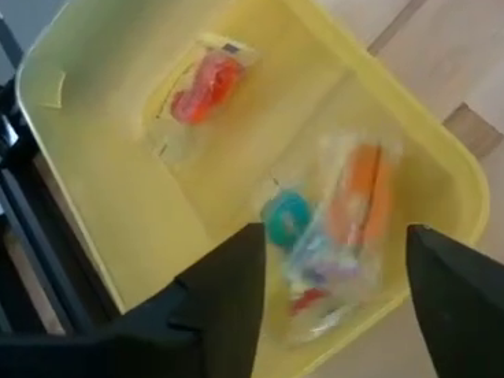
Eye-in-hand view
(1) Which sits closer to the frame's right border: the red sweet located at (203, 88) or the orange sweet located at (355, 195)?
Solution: the orange sweet
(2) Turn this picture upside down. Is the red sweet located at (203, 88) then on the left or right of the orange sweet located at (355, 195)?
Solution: right
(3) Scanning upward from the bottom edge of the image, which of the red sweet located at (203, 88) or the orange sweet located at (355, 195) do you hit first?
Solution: the orange sweet
